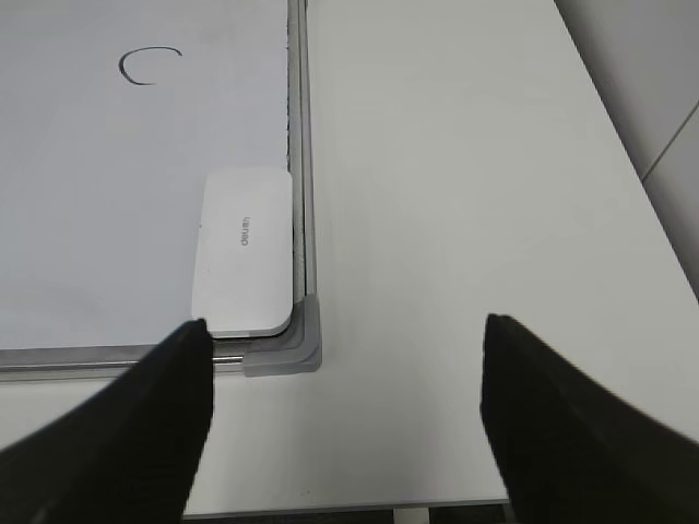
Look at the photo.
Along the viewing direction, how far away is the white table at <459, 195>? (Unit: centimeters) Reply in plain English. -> The camera sees the white table at <459, 195> at a depth of 42.9 cm.
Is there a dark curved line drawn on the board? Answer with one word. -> Yes
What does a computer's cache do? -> It keeps frequently used data close at hand so it can be accessed faster.
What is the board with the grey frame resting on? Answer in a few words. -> A white table
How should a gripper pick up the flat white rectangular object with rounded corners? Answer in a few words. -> Grip it gently by its sides
